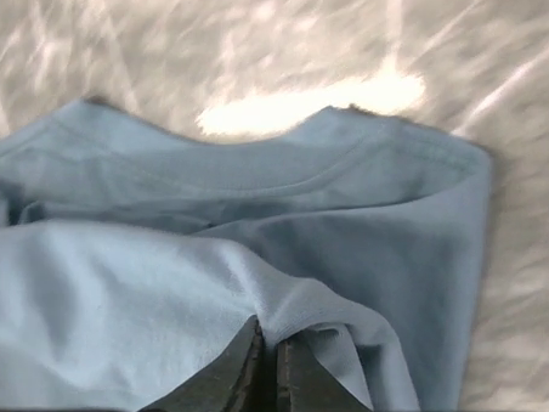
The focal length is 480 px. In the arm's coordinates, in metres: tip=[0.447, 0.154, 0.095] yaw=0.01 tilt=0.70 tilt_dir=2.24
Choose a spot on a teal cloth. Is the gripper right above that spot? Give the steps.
Teal cloth: at (130, 243)
Where the gripper would land: (351, 264)
Offset right in the image ≈ -0.085 m
Offset up in the image ≈ 0.010 m
Image right, in the arm's axes = (cos(yaw), sin(yaw)) = (cos(0.01), sin(0.01)) = (1.000, 0.010)
Image up, in the arm's axes = (-sin(yaw), cos(yaw)) = (-0.010, 1.000)
Move = offset right × image right + offset up × image up = -0.085 × (1.000, 0.010) + 0.010 × (-0.010, 1.000) = (-0.085, 0.009) m
Goal = tip + move = (0.447, 0.154) + (-0.085, 0.009) = (0.362, 0.163) m
Length of the move = √((-0.085)² + 0.009²) = 0.085 m
Lined up (within 0.02 m)? 0.085 ≥ 0.02, so no
